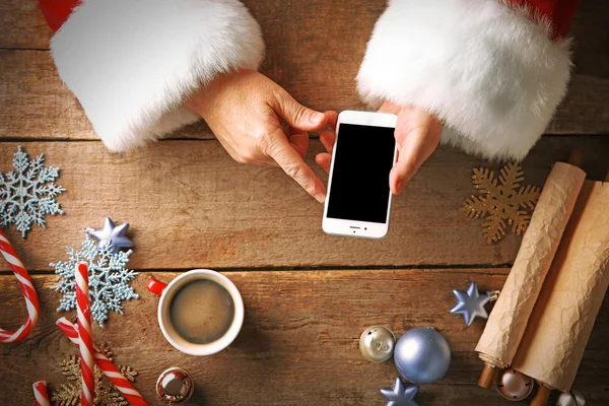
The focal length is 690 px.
[request] For this image, determine the depth of the white smartphone at (360, 176).
1: 77 centimetres 2: 118 centimetres
[reply] 1
[request] please estimate depth for the glittery snowflake at (99, 279)
1: 35 centimetres 2: 54 centimetres 3: 83 centimetres
[reply] 3
[request] the depth at the beige rolled paper at (531, 266)?
1: 53 centimetres 2: 35 centimetres 3: 80 centimetres
[reply] 3
[request] More than 100 centimetres between the camera and the silver star ornament at (112, 235)?
1: No 2: Yes
[reply] 1
